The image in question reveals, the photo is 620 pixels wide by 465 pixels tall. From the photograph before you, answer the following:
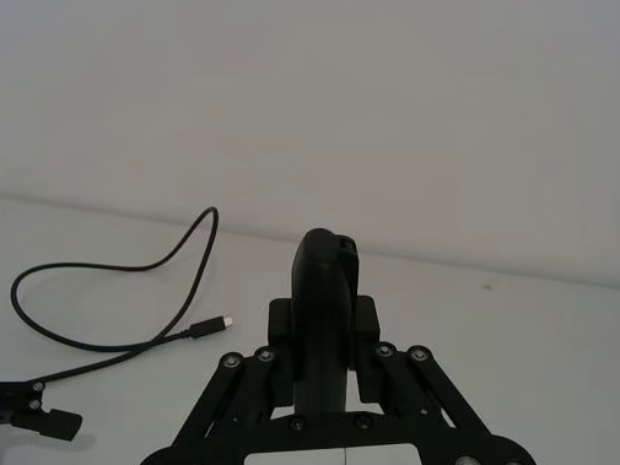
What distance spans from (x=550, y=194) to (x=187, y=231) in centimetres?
35.8

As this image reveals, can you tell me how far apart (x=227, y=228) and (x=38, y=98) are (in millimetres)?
246

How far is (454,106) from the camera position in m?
0.427

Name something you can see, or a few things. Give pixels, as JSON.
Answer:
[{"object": "cable", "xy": [92, 268]}]

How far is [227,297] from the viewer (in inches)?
16.91

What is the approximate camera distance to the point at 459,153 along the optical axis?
1.476ft

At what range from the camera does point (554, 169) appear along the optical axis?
1.441 feet

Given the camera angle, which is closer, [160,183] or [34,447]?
[34,447]

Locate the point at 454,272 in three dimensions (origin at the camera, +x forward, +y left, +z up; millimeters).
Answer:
(477, -141, -39)

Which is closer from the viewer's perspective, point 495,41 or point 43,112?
point 495,41

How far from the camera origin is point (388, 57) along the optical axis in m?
0.415

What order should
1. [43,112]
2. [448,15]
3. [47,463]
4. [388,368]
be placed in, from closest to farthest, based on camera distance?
[388,368] → [47,463] → [448,15] → [43,112]

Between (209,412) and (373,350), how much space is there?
0.055m

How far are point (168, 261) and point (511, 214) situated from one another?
1.097ft

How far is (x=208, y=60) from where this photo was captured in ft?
1.463

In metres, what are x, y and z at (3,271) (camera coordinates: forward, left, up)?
(0.434, 0.281, -0.036)

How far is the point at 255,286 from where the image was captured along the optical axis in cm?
44.7

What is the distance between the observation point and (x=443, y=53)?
0.406 meters
